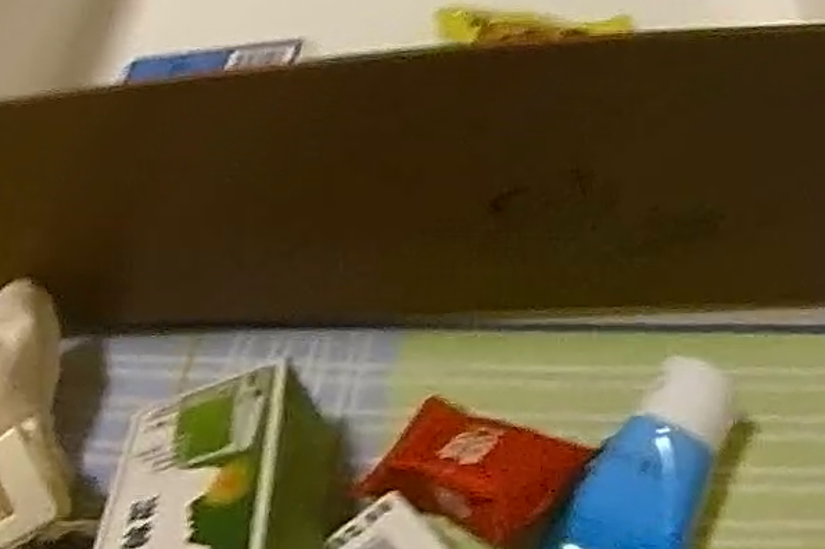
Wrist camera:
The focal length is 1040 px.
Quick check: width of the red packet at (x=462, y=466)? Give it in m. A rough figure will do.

Looks like 0.03 m.

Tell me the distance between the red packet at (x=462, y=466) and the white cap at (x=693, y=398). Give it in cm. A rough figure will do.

The distance is about 7 cm.

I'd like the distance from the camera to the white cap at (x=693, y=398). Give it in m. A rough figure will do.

Close to 0.28 m.

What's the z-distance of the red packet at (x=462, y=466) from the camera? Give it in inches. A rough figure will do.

Depth: 11 in.

